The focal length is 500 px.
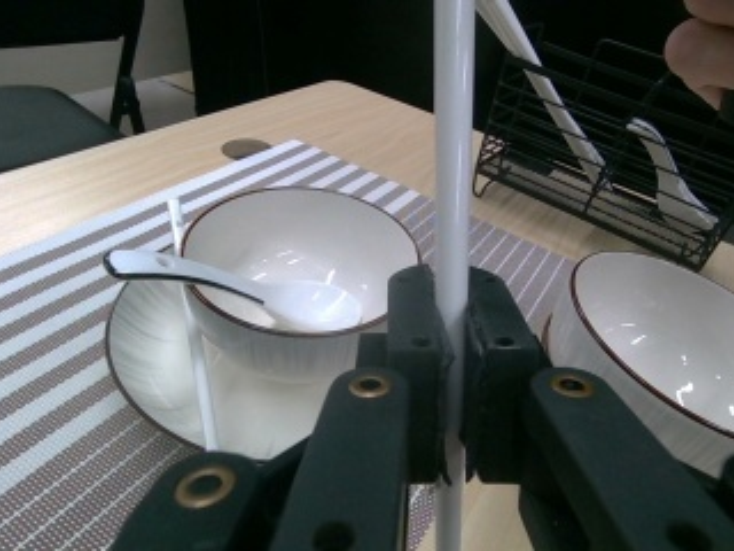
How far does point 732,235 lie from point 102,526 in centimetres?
55.5

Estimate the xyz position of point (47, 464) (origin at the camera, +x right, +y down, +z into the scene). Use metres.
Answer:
(-0.138, 0.082, 0.222)

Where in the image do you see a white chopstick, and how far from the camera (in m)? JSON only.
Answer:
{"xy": [453, 173], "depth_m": 0.086}

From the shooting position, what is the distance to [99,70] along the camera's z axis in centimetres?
155.0

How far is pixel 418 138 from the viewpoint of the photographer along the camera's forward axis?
560mm

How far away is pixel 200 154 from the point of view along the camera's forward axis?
1.509ft

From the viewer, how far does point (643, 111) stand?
14.31 inches

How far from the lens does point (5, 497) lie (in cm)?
21.0

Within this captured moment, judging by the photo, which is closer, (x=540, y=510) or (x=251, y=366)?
(x=540, y=510)

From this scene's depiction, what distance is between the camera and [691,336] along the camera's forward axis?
0.811 ft

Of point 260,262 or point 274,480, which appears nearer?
point 274,480

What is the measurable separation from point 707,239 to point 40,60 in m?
1.655

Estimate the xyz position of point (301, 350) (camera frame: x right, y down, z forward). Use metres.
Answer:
(-0.026, 0.030, 0.205)

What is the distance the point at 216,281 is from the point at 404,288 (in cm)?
13.4

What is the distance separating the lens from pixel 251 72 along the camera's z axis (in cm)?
148.8

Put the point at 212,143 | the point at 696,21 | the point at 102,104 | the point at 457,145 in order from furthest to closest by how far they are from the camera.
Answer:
the point at 102,104 > the point at 212,143 > the point at 696,21 > the point at 457,145

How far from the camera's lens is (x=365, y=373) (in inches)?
2.98

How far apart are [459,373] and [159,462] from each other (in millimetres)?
190
